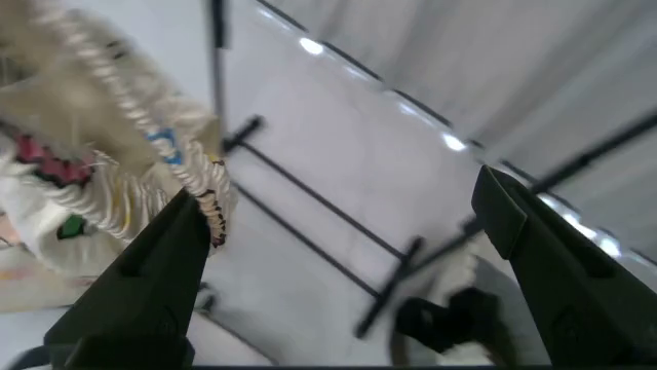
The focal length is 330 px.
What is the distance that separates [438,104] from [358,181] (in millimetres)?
555

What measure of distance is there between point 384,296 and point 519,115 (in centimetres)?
86.0

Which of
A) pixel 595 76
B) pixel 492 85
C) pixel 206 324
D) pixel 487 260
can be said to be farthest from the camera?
pixel 492 85

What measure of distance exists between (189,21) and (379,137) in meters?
0.947

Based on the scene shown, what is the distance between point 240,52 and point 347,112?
0.517 m

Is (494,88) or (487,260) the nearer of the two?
(487,260)

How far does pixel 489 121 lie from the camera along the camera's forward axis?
134.3 cm

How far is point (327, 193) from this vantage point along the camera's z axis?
1.195 m

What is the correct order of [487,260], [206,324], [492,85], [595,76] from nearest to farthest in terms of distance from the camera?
[206,324] → [487,260] → [595,76] → [492,85]

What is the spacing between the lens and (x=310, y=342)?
95.9cm

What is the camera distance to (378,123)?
140.9cm

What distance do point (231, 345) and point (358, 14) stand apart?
1.287 metres

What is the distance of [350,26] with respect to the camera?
1427 millimetres

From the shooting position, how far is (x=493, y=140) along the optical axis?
1388 mm

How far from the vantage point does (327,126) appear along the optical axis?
1333mm

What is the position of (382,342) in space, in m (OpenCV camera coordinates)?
(0.175, 0.485, 1.008)

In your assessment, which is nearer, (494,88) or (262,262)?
(262,262)

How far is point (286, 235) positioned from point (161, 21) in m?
1.052

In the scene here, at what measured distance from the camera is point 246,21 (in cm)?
148.8

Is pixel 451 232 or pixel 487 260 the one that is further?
pixel 451 232

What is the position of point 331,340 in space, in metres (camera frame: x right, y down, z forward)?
(0.017, 0.462, 0.976)

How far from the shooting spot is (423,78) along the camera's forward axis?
4.663 feet

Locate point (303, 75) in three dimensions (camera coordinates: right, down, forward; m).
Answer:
(-0.094, -0.468, 1.428)
